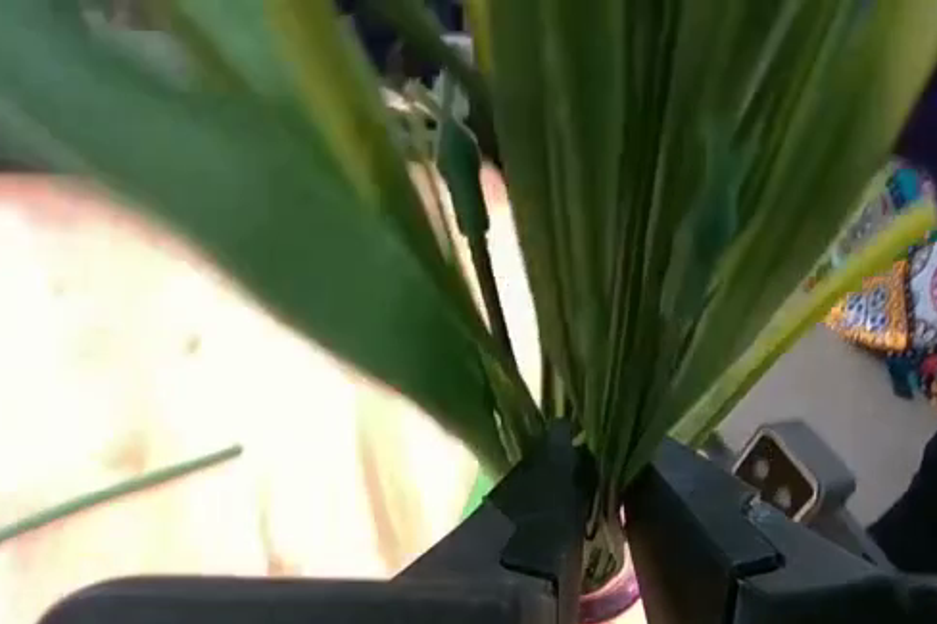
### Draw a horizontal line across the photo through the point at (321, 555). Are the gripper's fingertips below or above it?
In the photo, the gripper's fingertips are above the point at (321, 555).

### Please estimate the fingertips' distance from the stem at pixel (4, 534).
I estimate 282 mm.

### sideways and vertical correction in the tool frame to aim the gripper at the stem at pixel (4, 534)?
It's 235 mm to the left and 103 mm down.

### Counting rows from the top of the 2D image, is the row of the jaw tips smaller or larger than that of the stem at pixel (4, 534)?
The row number is smaller for the jaw tips.

